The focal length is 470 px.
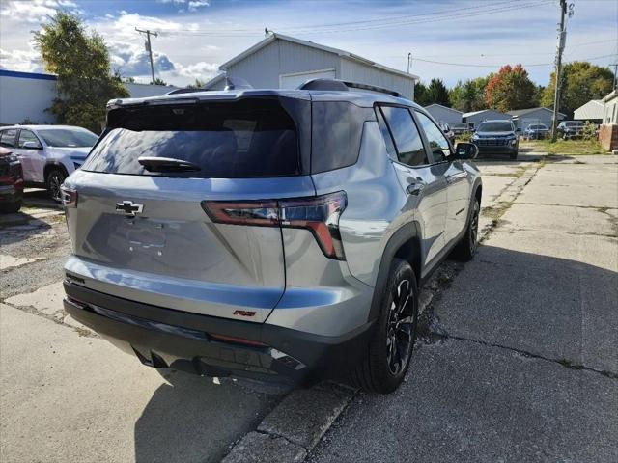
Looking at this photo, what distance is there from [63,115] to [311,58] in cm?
1357

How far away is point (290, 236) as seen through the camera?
81.0 inches

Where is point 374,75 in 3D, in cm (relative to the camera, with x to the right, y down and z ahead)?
(289, -692, 2077)

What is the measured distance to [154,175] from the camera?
2320 mm

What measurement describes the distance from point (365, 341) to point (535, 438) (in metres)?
1.05

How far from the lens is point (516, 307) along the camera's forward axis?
4.22m

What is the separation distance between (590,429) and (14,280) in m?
5.61

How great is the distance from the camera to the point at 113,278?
243cm

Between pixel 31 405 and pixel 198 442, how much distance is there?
1.20 metres

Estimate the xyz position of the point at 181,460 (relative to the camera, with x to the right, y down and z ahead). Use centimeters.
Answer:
(-66, 118, 240)

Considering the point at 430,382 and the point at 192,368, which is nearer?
the point at 192,368

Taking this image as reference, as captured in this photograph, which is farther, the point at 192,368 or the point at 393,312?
the point at 393,312

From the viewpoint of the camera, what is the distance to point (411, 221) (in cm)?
301

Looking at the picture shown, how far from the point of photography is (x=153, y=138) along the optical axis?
2.53m

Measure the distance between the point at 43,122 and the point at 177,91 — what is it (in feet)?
81.5

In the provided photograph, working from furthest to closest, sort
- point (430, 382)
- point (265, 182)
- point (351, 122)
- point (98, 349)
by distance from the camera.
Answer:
1. point (98, 349)
2. point (430, 382)
3. point (351, 122)
4. point (265, 182)

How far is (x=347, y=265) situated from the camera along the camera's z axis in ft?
7.33

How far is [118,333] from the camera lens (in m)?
2.46

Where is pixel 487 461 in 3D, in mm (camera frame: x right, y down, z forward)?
(884, 1143, 2320)

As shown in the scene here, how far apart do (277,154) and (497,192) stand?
10.2m

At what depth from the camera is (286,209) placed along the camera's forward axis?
204cm

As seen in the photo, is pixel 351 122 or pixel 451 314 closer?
pixel 351 122

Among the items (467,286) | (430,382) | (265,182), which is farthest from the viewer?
(467,286)
